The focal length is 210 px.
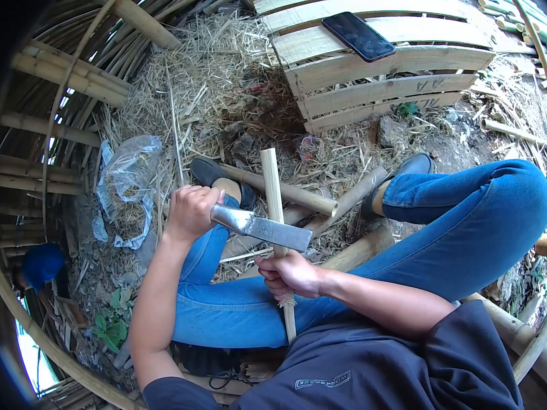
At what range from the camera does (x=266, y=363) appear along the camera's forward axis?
20.12 inches

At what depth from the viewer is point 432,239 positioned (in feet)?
0.86

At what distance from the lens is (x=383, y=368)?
0.16 meters

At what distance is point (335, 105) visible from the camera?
0.50m

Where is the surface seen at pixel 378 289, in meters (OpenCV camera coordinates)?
(0.156, 0.127, 0.269)

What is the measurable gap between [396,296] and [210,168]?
639 millimetres

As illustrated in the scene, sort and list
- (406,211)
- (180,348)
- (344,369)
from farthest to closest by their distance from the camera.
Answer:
1. (180,348)
2. (406,211)
3. (344,369)

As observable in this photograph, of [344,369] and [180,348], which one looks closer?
[344,369]

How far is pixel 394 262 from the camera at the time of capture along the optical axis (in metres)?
0.32

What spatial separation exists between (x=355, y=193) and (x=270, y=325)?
1.356 feet

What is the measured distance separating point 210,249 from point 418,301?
0.45 metres

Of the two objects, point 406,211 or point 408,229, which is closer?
point 406,211

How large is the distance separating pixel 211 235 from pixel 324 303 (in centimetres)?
31.3

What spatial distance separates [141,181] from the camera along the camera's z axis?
2.542ft

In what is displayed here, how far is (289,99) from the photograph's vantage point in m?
0.68

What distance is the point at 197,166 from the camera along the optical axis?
0.70m

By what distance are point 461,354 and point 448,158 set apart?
66.6 centimetres

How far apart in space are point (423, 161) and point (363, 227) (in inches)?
10.70

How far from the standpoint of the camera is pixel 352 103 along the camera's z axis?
0.49 metres

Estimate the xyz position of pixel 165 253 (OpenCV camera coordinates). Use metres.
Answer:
(-0.181, 0.077, 0.309)

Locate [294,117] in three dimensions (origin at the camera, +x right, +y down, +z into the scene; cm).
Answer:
(6.7, -29.9, 67.3)

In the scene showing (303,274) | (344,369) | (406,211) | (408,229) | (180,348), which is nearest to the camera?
(344,369)
